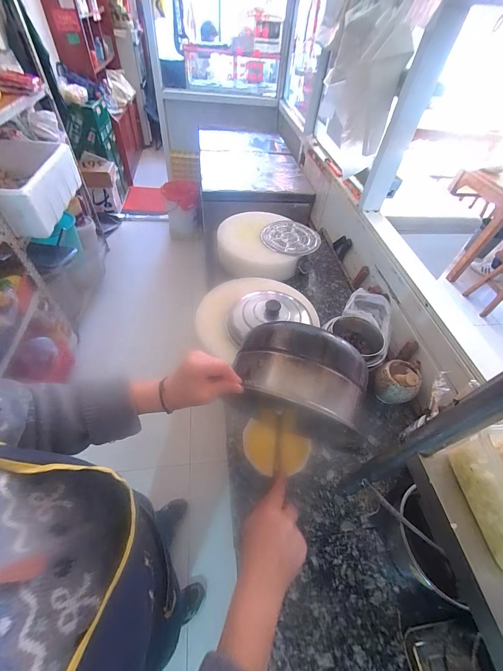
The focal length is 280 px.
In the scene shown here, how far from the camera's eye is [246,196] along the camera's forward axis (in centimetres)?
141.4

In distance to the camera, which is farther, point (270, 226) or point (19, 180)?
point (19, 180)

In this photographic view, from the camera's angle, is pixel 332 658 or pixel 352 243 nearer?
pixel 332 658

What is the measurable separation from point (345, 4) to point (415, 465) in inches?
71.87

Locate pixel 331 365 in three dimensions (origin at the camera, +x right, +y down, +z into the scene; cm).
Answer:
(12.4, 4.7, 42.8)

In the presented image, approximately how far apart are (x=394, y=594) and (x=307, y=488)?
236mm

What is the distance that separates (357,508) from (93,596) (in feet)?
1.920

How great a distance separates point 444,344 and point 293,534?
2.052 ft

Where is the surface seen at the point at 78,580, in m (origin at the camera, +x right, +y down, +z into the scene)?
(-0.131, 0.186, 0.210)

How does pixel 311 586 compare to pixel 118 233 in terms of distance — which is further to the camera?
pixel 118 233

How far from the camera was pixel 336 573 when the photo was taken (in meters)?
0.554

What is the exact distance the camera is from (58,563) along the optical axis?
0.670 feet

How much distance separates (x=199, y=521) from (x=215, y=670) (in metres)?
1.095

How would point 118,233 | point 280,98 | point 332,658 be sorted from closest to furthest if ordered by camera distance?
point 332,658, point 280,98, point 118,233

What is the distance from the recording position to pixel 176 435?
1436 mm

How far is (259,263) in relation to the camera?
1050 mm

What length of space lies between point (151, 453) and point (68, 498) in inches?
50.36

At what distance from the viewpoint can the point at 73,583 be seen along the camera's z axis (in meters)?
0.206

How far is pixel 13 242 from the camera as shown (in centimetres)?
120.8

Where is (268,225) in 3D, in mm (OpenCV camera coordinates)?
(73, -466, 1173)

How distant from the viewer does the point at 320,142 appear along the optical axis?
1607mm

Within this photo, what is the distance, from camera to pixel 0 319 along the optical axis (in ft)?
3.531

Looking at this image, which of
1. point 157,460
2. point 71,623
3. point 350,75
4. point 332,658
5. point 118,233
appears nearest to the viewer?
point 71,623
